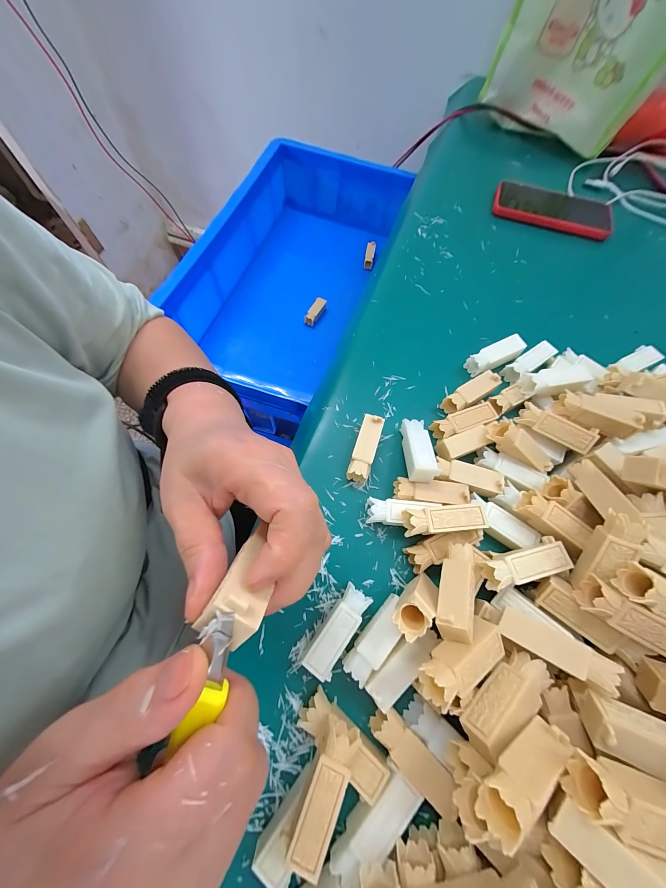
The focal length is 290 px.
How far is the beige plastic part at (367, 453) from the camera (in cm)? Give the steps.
Endpoints: (376, 415), (355, 482)
Actual span ~ 6.5 cm
Span in the image = sqrt((376 - 355)**2 + (482 - 415)**2) = 70 px
Depth = focal length * actual span / span in the image = 290 * 6.5 / 70 = 26.9 cm
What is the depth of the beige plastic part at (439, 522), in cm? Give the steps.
Endpoints: (403, 523), (485, 515)
Actual span ~ 6.5 cm
Span in the image = sqrt((485 - 403)**2 + (523 - 515)**2) = 82 px
Depth = focal length * actual span / span in the image = 290 * 6.5 / 82 = 23.0 cm
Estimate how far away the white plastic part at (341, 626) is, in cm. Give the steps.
Endpoints: (359, 590), (313, 675)
Actual span ~ 7.2 cm
Span in the image = sqrt((359 - 313)**2 + (675 - 590)**2) = 97 px
Depth = focal length * actual span / span in the image = 290 * 7.2 / 97 = 21.5 cm
